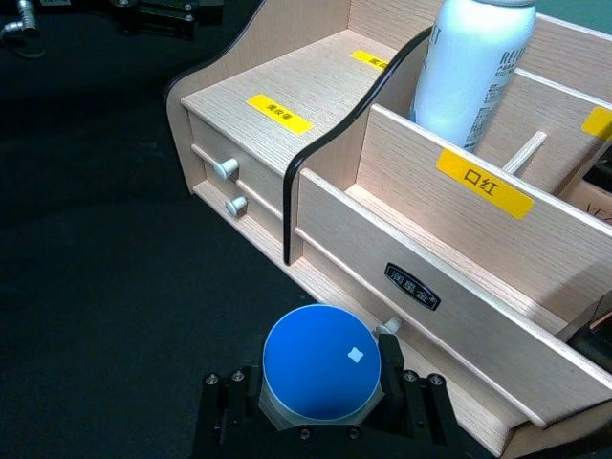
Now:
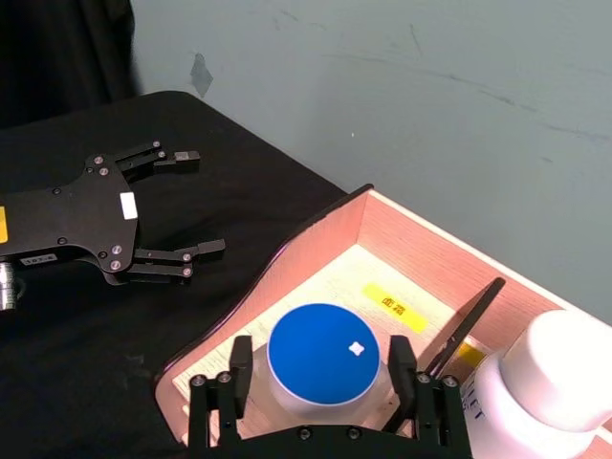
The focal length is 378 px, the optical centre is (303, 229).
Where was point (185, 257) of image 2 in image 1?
[187, 7]
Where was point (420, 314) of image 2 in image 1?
hidden
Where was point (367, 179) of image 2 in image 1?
hidden
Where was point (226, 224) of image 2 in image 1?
hidden
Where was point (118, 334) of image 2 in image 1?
[131, 129]
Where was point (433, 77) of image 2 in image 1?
out of view
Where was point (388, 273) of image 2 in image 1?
[377, 46]
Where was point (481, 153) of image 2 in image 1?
out of view
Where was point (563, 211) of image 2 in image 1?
out of view
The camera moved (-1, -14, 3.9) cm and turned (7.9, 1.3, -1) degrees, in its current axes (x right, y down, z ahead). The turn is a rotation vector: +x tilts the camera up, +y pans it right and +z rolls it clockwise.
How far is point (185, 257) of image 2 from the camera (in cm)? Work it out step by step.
Match in image 1: (187, 7)
Lens distortion: small
Without the rotation = (187, 7) rotated by (-7.9, -1.3, 1) degrees = (189, 69)
Disparity in y = 69 − 257 = -188 px
Pixels from centre = 69 − 229 = -160 px
Depth = (focal length × move down − pixels from centre × move ahead) ÷ disparity = (378 × (-14) − (-160) × 3.9) ÷ (-188) = (-5292 − (-624)) ÷ (-188) = -4668 ÷ (-188) = 24.8 cm
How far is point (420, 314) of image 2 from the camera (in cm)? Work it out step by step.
Match in image 1: hidden, so can't triangulate
Depth by eye ≈ 26.4 cm
